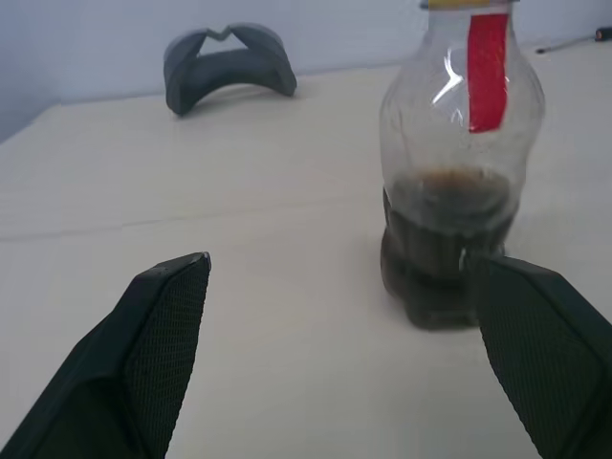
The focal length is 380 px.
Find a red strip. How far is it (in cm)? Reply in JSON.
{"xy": [490, 28], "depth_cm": 12.6}
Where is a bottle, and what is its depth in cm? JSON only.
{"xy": [462, 112], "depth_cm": 14.1}
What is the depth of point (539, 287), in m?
0.073
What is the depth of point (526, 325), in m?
0.074
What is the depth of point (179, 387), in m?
0.077
